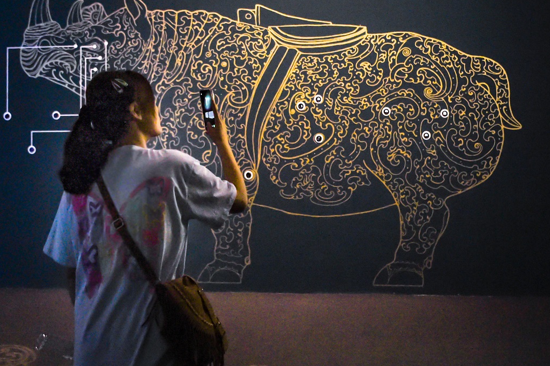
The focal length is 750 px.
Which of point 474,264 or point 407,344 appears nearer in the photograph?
point 407,344

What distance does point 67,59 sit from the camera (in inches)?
247

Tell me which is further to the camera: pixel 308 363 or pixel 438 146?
pixel 438 146

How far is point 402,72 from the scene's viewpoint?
5936mm

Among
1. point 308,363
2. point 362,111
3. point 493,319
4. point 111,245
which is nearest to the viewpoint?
point 111,245

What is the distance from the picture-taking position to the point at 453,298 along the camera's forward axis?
5.77m

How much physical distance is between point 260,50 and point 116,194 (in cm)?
447

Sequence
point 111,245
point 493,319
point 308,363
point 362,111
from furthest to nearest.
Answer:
point 362,111 → point 493,319 → point 308,363 → point 111,245

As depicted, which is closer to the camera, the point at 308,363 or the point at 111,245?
the point at 111,245

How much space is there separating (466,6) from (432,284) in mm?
2196

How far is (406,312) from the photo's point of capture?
5335 millimetres

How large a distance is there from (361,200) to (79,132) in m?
4.38

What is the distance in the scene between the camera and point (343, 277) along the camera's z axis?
19.7 ft

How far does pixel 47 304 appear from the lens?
18.8 feet

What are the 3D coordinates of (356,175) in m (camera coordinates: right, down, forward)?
(0.65, -0.05, 6.01)

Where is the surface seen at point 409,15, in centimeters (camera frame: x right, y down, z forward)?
(106, -131, 594)

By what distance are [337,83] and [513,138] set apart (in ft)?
4.74

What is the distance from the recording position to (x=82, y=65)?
20.5 feet

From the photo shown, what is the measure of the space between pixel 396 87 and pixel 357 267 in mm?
1468

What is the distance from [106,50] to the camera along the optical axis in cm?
622

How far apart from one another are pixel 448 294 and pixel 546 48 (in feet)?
6.74

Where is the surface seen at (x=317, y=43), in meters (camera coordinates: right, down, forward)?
(0.34, -1.10, 6.03)

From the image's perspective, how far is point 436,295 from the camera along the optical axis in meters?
5.89
